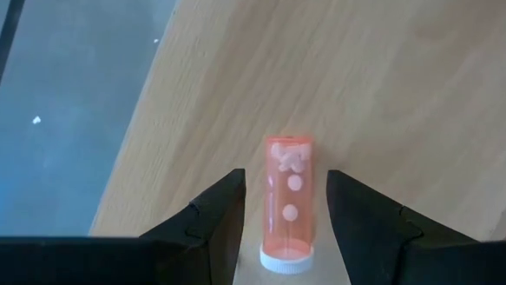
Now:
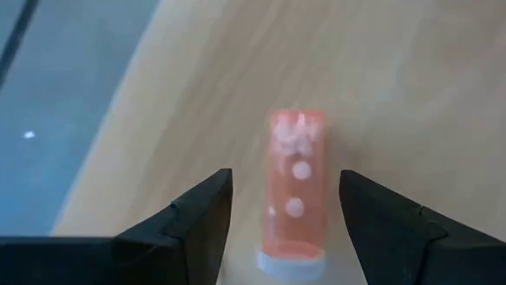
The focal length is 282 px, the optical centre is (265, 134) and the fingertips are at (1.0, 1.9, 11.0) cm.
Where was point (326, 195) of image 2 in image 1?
[316, 200]
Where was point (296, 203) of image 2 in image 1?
[290, 209]
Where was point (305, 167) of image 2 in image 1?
[298, 180]
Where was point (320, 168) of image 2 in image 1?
[310, 179]
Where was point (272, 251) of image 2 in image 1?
[271, 251]
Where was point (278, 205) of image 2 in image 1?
[275, 211]
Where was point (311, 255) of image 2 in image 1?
[303, 253]
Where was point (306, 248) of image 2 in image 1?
[299, 247]
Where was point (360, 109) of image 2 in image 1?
[344, 126]
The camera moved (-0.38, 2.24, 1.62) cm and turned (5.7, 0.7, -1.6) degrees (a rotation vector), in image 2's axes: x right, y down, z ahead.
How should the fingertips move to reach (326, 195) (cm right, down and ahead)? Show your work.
Same point in image 1: (316, 200)
Lens distortion: small
Without the rotation = (316, 200) rotated by (-5.7, -0.7, 1.6) degrees = (312, 232)
Shift in y = 232 − 195 = 37 px
Pixels from centre = 232 − 134 = 98 px
Depth = (focal length × move down − pixels from centre × move ahead) ÷ shift = (282 × 2.24 − 98 × 1.62) ÷ 37 = (631.68 − 158.76) ÷ 37 = 472.92 ÷ 37 = 12.8 cm
Right of the camera = (x − centre x) × depth ÷ focal length = (326 − 265) × 12.8 ÷ 282 = 2.8 cm
Down from the camera = (y − centre y) × depth ÷ focal length = (195 − 134) × 12.8 ÷ 282 = 2.8 cm
Offset = (right, down, depth) − fingertips = (2.8, 2.8, 12.8) − (1.0, 1.9, 11.0) = (1.8, 0.9, 1.8) cm
Between the fingers? maybe
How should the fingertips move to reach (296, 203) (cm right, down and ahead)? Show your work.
Same point in image 1: (290, 209)
Lens distortion: small
Without the rotation = (290, 209) rotated by (-5.7, -0.7, 1.6) degrees = (285, 241)
Shift in y = 241 − 203 = 38 px
Pixels from centre = 241 − 134 = 107 px
Depth = (focal length × move down − pixels from centre × move ahead) ÷ shift = (282 × 2.24 − 107 × 1.62) ÷ 38 = (631.68 − 173.34) ÷ 38 = 458.34 ÷ 38 = 12.1 cm
Right of the camera = (x − centre x) × depth ÷ focal length = (296 − 265) × 12.1 ÷ 282 = 1.3 cm
Down from the camera = (y − centre y) × depth ÷ focal length = (203 − 134) × 12.1 ÷ 282 = 3.0 cm
Offset = (right, down, depth) − fingertips = (1.3, 3.0, 12.1) − (1.0, 1.9, 11.0) = (0.3, 1.1, 1.1) cm
Between the fingers? maybe
